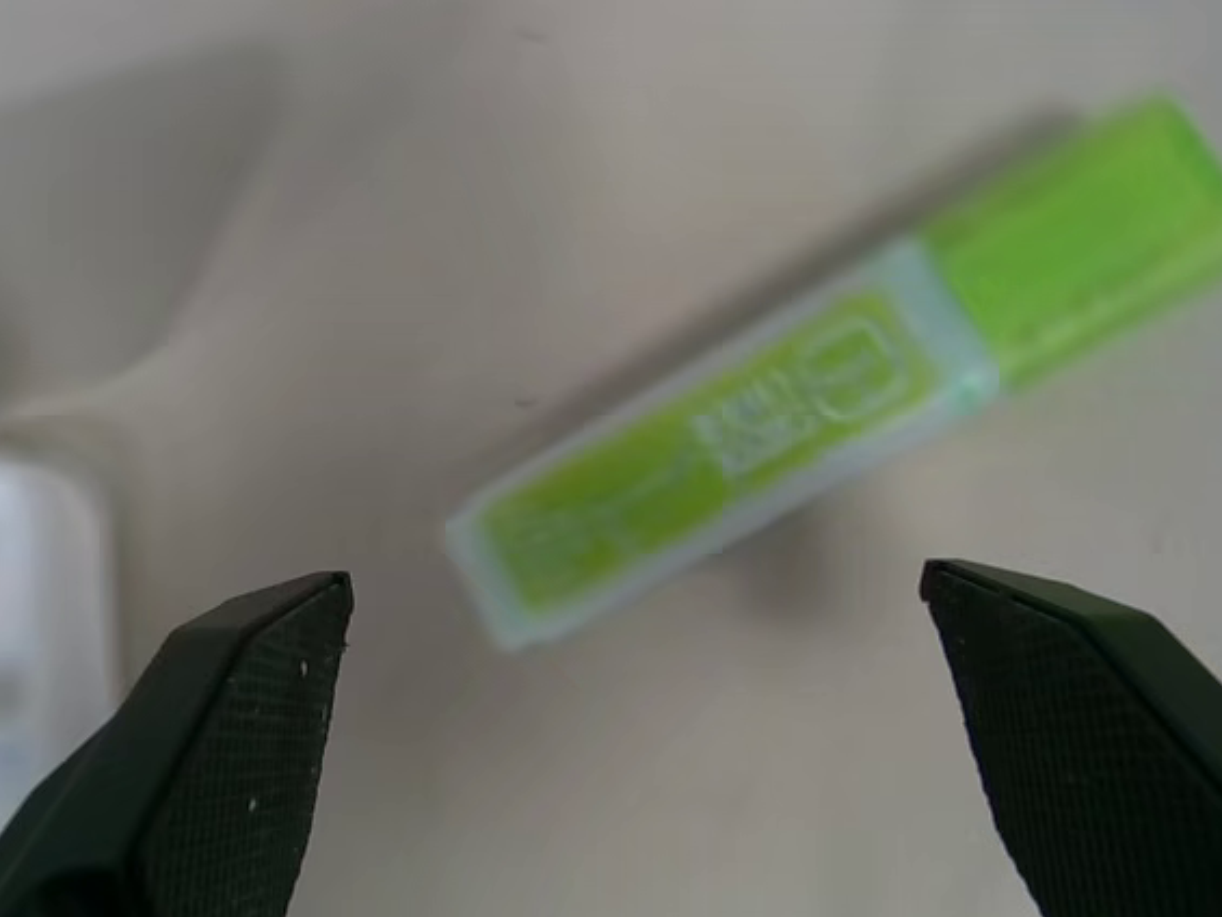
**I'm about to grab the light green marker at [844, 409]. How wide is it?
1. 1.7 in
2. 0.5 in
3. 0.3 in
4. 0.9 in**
4

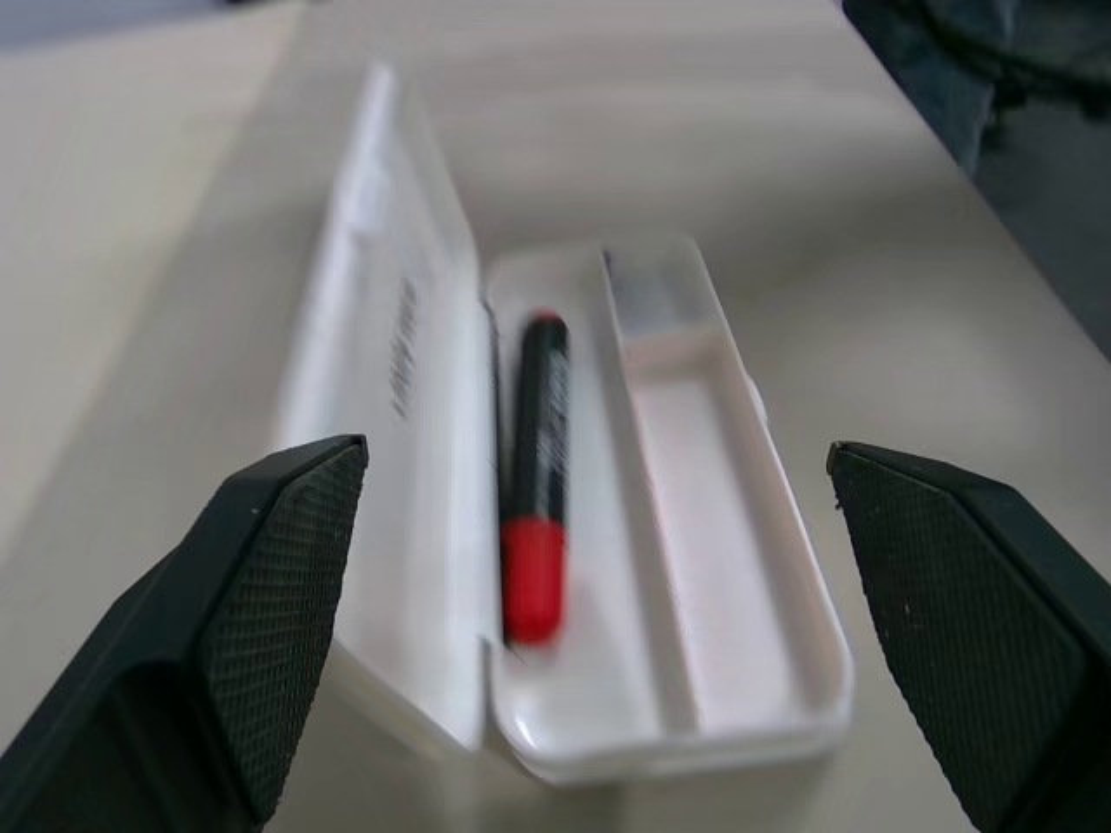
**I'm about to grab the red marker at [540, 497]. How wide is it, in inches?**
0.6 in

